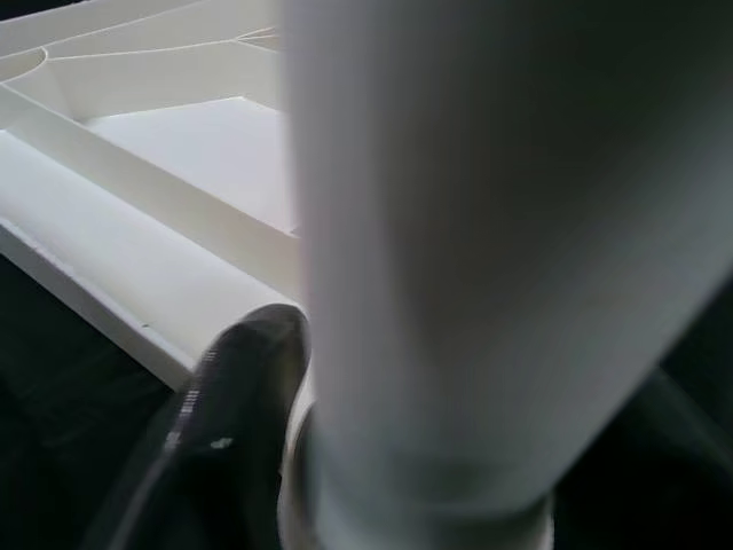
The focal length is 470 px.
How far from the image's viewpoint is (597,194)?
8.2cm

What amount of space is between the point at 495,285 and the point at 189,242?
12.7 centimetres

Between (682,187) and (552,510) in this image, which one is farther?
(682,187)

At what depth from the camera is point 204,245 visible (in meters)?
0.163

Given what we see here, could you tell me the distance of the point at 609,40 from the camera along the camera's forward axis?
0.069 m

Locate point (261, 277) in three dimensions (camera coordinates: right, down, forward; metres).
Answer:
(-0.034, 0.003, 0.151)

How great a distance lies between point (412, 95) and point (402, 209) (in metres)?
0.023

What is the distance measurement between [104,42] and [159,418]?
268 millimetres

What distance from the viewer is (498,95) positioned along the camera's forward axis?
0.075m

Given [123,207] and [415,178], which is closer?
[415,178]

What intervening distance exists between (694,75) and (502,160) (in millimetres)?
39

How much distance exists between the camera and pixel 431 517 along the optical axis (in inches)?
2.39

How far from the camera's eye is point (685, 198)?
0.341 ft

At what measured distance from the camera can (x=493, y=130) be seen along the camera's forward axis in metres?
0.076

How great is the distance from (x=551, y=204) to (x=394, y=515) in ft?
0.173

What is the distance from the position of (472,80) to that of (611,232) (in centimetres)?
3.8

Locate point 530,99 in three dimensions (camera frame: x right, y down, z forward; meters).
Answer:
(0.026, -0.027, 0.074)

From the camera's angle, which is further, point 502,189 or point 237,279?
point 237,279

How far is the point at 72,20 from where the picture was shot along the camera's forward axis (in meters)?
0.258

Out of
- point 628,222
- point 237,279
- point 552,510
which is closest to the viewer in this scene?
point 552,510

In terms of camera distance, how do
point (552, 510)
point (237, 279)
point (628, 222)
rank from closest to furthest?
point (552, 510)
point (628, 222)
point (237, 279)

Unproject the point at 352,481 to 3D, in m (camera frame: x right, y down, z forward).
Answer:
(-0.002, 0.029, 0.063)

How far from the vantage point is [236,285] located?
0.496ft
